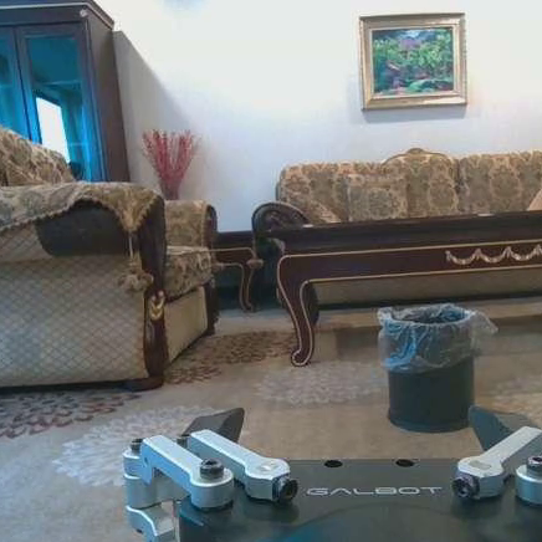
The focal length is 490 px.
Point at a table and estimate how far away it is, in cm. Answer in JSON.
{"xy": [505, 244], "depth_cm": 176.9}
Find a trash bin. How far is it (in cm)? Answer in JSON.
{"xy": [430, 368], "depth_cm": 115.9}
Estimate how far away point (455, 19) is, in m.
3.593
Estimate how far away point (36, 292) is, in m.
1.556
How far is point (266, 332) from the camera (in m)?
2.475
